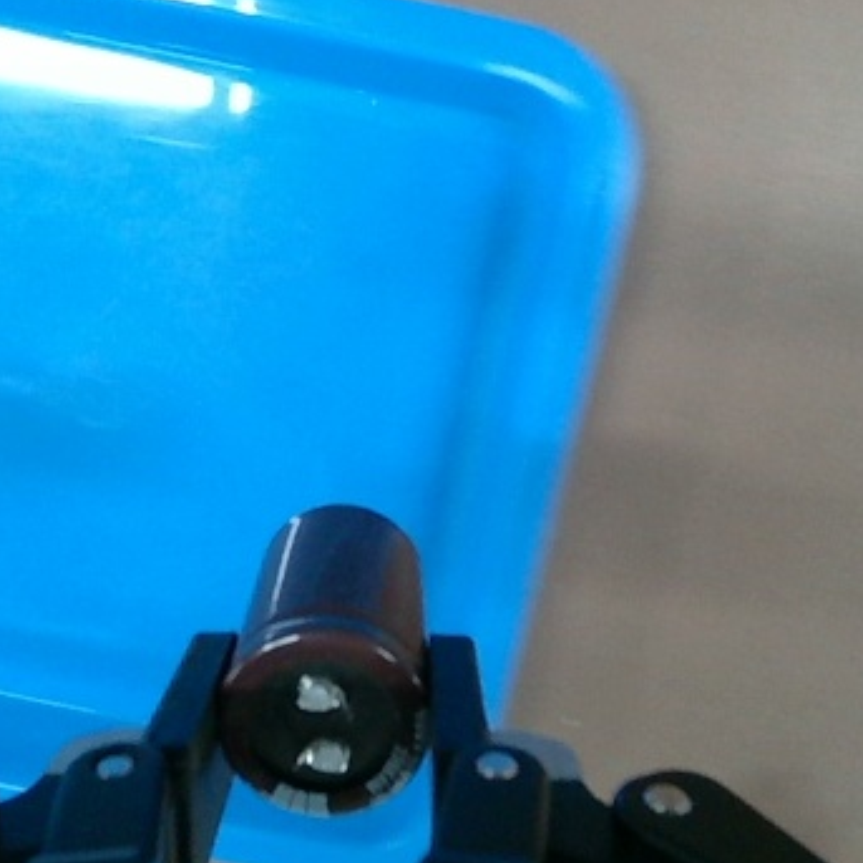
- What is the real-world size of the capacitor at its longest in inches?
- Around 2.1 in
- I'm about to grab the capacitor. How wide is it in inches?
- Around 1.1 in
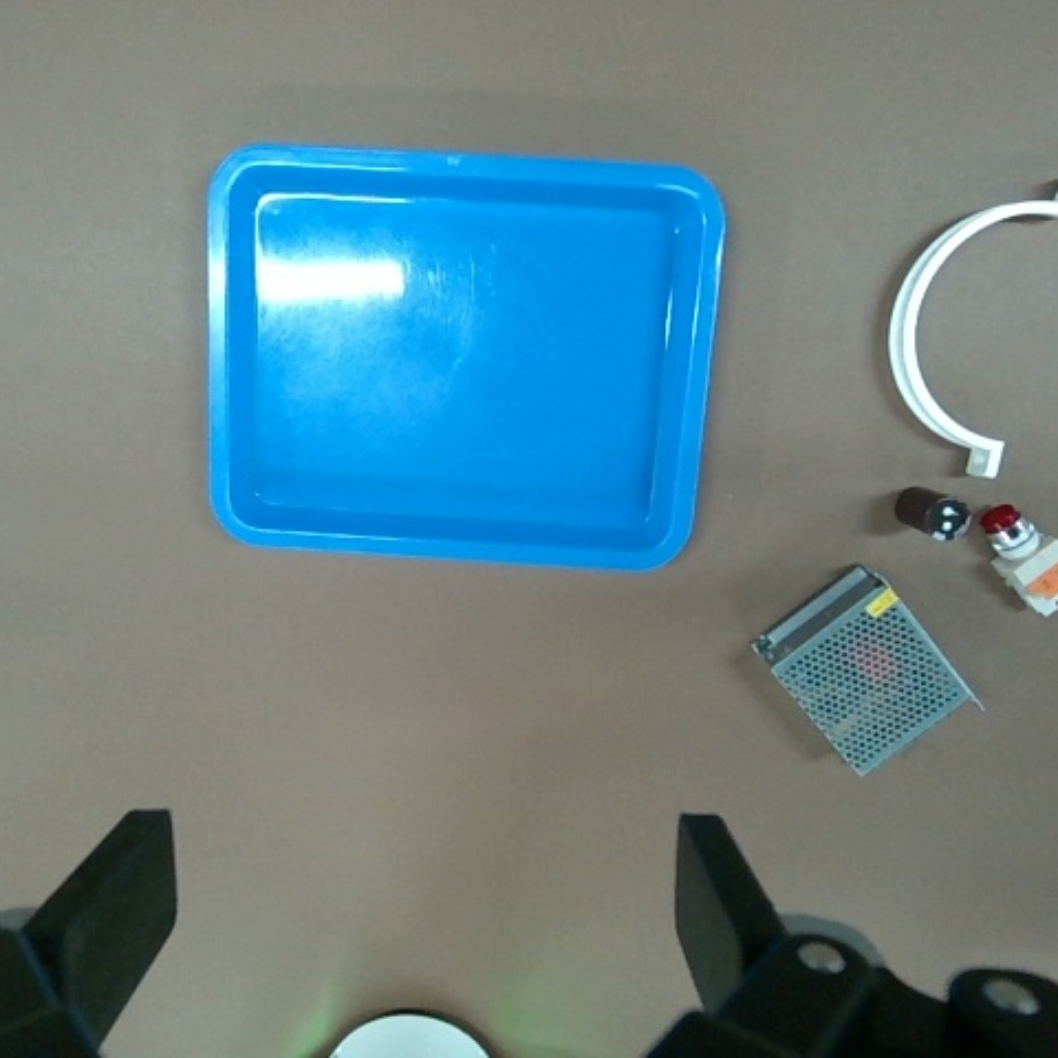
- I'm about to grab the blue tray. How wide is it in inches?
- Around 13.3 in
